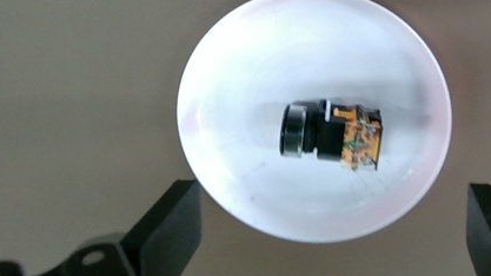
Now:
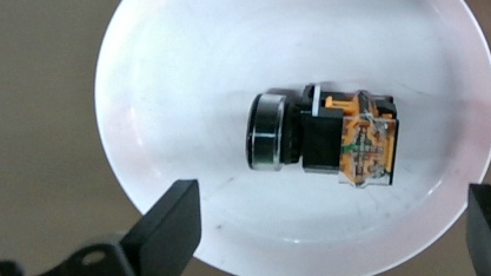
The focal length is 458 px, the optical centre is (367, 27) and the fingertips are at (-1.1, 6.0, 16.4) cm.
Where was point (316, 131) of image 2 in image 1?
[327, 131]
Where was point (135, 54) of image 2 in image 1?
[204, 74]
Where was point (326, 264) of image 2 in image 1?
[328, 227]
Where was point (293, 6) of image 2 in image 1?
[313, 45]
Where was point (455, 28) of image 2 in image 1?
[422, 66]
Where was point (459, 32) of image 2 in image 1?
[425, 69]
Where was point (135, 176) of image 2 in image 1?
[198, 158]
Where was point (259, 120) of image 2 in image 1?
[289, 123]
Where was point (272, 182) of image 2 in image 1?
[294, 166]
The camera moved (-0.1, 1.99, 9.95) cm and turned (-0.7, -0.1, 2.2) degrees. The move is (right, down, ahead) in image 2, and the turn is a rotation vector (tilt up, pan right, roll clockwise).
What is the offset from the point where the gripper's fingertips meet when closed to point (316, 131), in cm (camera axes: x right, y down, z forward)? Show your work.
In image 1: (327, 131)
Lens distortion: small
Without the rotation = (327, 131) rotated by (0.7, 0.1, -2.2) degrees = (332, 127)
Disparity in x = 332 - 316 = 16 px
Pixels from centre = 332 - 367 = -35 px
Depth = (focal length × move right - pixels from centre × move ahead) / disparity = (458 × (-0.1) - (-35) × 9.95) / 16 = (-45.8 - (-348.25)) / 16 = 302.45 / 16 = 18.9 cm
Right of the camera = (x - centre x) × depth / focal length = (316 - 367) × 18.9 / 458 = -2.1 cm
Down from the camera = (y - centre y) × depth / focal length = (131 - 27) × 18.9 / 458 = 4.3 cm
From the fingertips = (right, down, depth) - fingertips = (-2.1, 4.3, 18.9) - (-1.1, 6.0, 16.4) = (-1.0, -1.7, 2.5) cm
Between the fingers? no
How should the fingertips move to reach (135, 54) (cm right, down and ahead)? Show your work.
In image 1: (204, 74)
Lens distortion: small
Without the rotation = (204, 74) rotated by (0.7, 0.1, -2.2) degrees = (207, 75)
Disparity in x = 207 - 135 = 72 px
Pixels from centre = 207 - 367 = -160 px
Depth = (focal length × move right - pixels from centre × move ahead) / disparity = (458 × (-0.1) - (-160) × 9.95) / 72 = (-45.8 - (-1592)) / 72 = 1546.2 / 72 = 21.5 cm
Right of the camera = (x - centre x) × depth / focal length = (135 - 367) × 21.5 / 458 = -10.9 cm
Down from the camera = (y - centre y) × depth / focal length = (54 - 27) × 21.5 / 458 = 1.3 cm
From the fingertips = (right, down, depth) - fingertips = (-10.9, 1.3, 21.5) - (-1.1, 6.0, 16.4) = (-9.8, -4.7, 5.1) cm
Between the fingers? no
